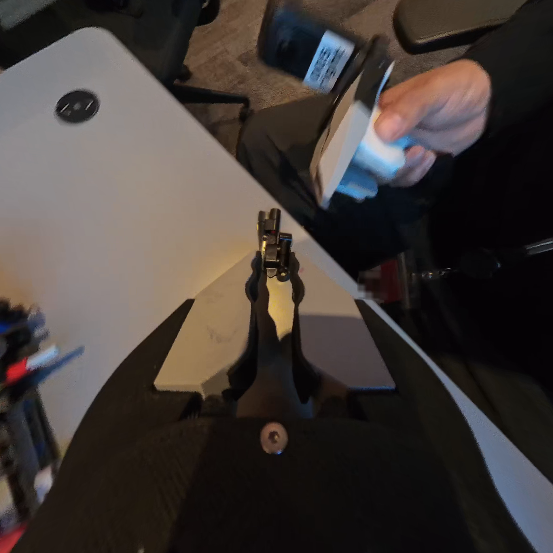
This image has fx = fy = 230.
the white table at <119, 194> depth (centimeters) ... 16.8
the small black lego assembly at <274, 242> or the point at <463, 250> in front ... small black lego assembly at <274, 242>
farthest of the point at <51, 293> and the point at <546, 433> ... point at <546, 433>
camera-to-point at <126, 155> distance (centimeters) ... 17.5
